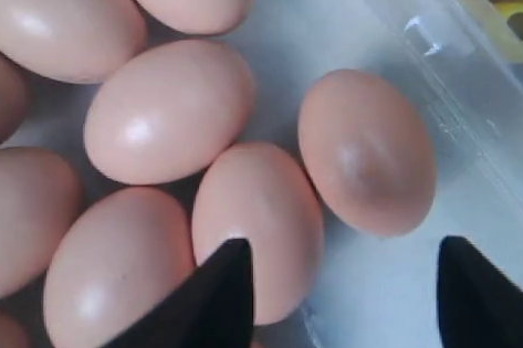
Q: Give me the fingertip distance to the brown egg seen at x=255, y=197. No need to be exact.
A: 0.05 m
